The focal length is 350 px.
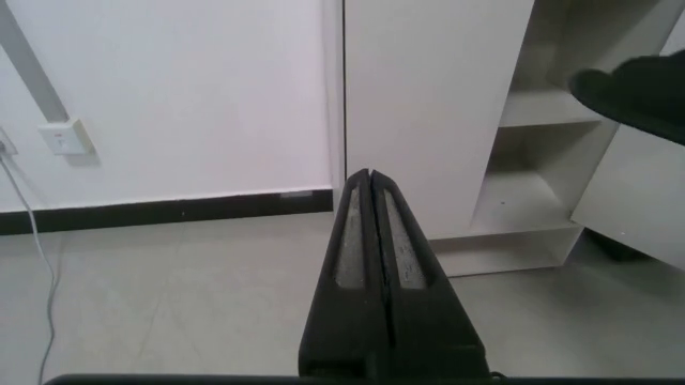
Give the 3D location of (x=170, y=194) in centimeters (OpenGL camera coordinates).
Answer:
(-45.6, 0.8, -93.8)

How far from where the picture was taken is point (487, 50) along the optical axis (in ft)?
1.70

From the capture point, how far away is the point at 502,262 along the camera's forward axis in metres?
0.89

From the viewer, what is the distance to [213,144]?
2.857 feet

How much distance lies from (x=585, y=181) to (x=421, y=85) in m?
0.47

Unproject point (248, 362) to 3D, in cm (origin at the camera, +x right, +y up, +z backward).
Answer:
(-18.5, -33.7, -70.7)

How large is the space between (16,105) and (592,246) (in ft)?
4.79

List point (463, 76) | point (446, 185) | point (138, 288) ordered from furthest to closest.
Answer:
1. point (138, 288)
2. point (446, 185)
3. point (463, 76)

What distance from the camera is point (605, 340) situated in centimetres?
75.6

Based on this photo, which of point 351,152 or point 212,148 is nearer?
point 351,152

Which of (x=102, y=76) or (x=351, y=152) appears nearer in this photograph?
(x=351, y=152)

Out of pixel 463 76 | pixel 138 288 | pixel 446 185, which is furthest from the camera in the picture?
pixel 138 288

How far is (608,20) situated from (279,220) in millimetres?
863

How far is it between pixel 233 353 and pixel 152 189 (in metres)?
0.49

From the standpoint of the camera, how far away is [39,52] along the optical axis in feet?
2.35

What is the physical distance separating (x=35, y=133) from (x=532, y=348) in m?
1.23

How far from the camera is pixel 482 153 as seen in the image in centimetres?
63.4

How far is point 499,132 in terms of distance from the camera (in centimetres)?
95.0

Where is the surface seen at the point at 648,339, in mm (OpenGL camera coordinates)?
(685, -317, -758)

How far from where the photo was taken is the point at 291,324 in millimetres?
768

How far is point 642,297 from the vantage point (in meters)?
0.83

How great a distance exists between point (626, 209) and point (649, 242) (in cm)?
8.4

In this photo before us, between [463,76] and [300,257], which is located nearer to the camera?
[463,76]
